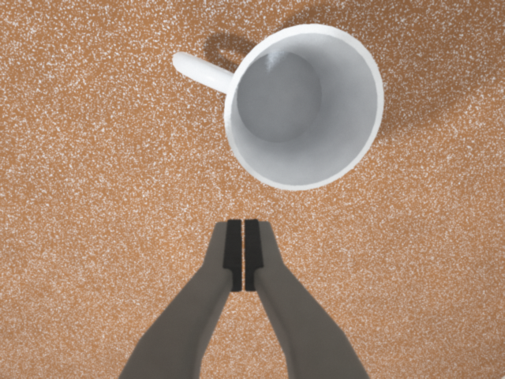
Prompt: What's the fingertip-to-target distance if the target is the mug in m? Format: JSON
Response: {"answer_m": 0.137}

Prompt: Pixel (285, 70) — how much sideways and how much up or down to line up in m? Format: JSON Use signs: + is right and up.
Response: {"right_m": 0.035, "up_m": 0.067}

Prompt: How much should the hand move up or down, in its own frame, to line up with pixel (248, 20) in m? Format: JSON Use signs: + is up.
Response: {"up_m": 0.101}

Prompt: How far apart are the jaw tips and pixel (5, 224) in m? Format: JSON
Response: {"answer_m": 0.297}

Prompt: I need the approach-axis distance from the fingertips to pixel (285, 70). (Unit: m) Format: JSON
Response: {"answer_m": 0.121}

